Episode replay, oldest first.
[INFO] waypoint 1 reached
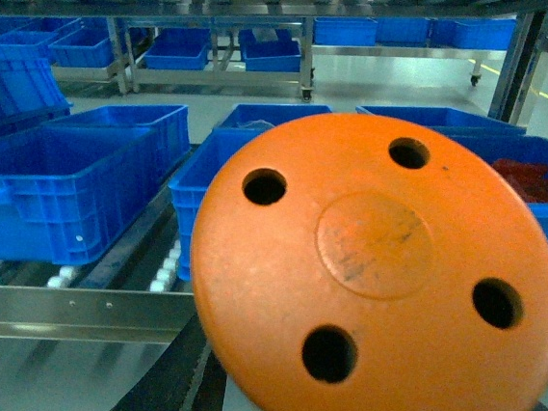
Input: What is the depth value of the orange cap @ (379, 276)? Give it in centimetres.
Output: 7.3
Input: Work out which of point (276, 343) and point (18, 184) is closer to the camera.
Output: point (276, 343)
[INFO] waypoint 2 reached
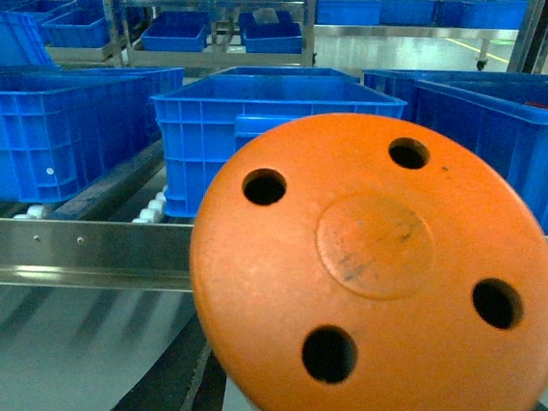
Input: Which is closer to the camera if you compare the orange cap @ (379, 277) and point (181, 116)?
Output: orange cap @ (379, 277)
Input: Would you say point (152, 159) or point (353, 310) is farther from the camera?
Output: point (152, 159)
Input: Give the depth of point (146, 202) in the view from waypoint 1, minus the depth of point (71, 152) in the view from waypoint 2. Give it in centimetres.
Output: 33.7
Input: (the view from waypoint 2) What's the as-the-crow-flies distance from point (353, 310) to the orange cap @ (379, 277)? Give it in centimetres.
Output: 0.8
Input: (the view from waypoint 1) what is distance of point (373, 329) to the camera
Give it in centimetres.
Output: 6.9
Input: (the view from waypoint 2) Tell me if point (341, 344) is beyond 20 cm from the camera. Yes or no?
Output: No
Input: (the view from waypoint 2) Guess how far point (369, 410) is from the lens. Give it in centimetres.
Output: 6.3
